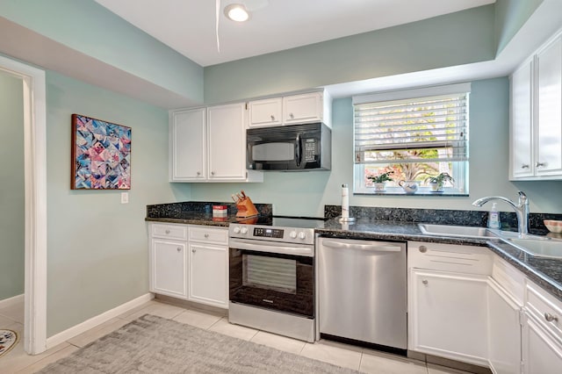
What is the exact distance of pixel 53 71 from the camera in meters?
2.11

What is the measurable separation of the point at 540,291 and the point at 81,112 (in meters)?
3.26

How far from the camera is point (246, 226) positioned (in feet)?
7.81

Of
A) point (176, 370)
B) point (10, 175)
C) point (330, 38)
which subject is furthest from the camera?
point (10, 175)

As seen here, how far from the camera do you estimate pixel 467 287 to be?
1.74 meters

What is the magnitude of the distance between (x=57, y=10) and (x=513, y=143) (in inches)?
132

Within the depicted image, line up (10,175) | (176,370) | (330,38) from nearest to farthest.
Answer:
(176,370) < (330,38) < (10,175)

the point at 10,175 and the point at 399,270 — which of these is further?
the point at 10,175

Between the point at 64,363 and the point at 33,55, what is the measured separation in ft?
7.12

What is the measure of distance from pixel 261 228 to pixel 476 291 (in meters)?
1.58

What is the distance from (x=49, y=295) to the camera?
82.4 inches

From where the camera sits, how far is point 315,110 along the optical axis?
246 cm

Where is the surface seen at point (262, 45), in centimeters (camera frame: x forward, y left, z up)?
(245, 17, 130)

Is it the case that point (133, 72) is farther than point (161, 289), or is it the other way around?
point (161, 289)

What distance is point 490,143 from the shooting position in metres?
2.28

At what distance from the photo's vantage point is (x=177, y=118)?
315 centimetres

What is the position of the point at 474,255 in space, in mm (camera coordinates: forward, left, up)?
(1727, -1253, -446)

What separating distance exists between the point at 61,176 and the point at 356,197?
2.61 m

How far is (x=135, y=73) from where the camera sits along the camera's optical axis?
2.18 metres

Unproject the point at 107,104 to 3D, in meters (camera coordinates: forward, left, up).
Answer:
(2.53, 1.64, 0.78)

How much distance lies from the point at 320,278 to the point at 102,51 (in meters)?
2.36

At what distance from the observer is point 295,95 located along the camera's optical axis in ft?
8.34
